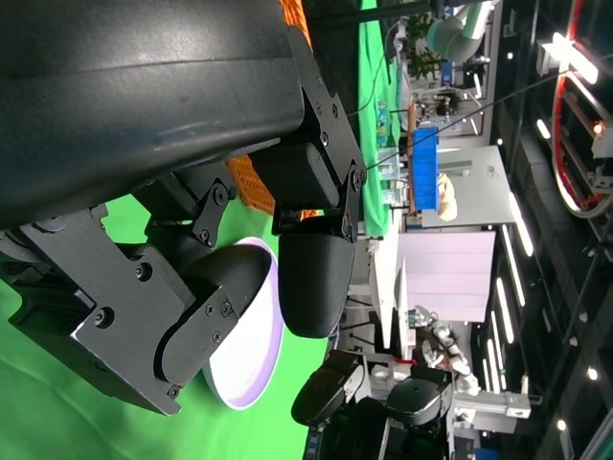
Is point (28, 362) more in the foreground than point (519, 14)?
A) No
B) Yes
B

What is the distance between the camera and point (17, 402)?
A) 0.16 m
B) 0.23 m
B

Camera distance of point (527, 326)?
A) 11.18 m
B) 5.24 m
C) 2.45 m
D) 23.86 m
B

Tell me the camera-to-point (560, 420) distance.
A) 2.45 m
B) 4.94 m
B

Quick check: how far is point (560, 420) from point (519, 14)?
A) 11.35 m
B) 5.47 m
B

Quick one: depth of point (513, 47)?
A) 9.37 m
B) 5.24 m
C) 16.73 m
B

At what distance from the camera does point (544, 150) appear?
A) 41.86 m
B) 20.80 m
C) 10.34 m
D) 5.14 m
D

